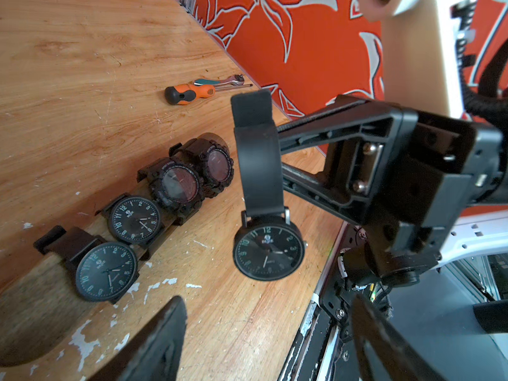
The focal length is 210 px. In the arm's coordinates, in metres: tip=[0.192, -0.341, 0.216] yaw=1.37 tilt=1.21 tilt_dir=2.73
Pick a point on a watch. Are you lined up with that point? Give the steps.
Watch: pixel (268, 252)
Going straight down, the gripper lands at: (178, 343)
Gap right in the image ≈ 0.004 m
Gap up in the image ≈ 0.025 m
Image right, in the arm's axes = (cos(yaw), sin(yaw)) = (cos(1.37), sin(1.37)) = (0.199, 0.980)
Image up, in the arm's axes = (-sin(yaw), cos(yaw)) = (-0.980, 0.199)
Move = gap right × image right + gap up × image up = 0.004 × (0.199, 0.980) + 0.025 × (-0.980, 0.199) = (-0.024, 0.009) m
New position = tip + move = (0.192, -0.341) + (-0.024, 0.009) = (0.168, -0.332) m
Distance to move = √((-0.024)² + 0.009²) = 0.026 m
Lined up (within 0.02 m)? 0.026 ≥ 0.02, so no
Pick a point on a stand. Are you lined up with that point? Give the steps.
Stand: pixel (24, 323)
Going straight down, the gripper lands at: (178, 343)
Gap right in the image ≈ -0.109 m
Gap up in the image ≈ 0.000 m
Image right, in the arm's axes = (cos(yaw), sin(yaw)) = (cos(1.37), sin(1.37)) = (0.199, 0.980)
Image up, in the arm's axes = (-sin(yaw), cos(yaw)) = (-0.980, 0.199)
Move = gap right × image right + gap up × image up = -0.109 × (0.199, 0.980) + 0.000 × (-0.980, 0.199) = (-0.022, -0.107) m
New position = tip + move = (0.192, -0.341) + (-0.022, -0.107) = (0.170, -0.448) m
Distance to move = √((-0.022)² + (-0.107)²) = 0.109 m
Lined up (within 0.02 m)? 0.109 ≥ 0.02, so no
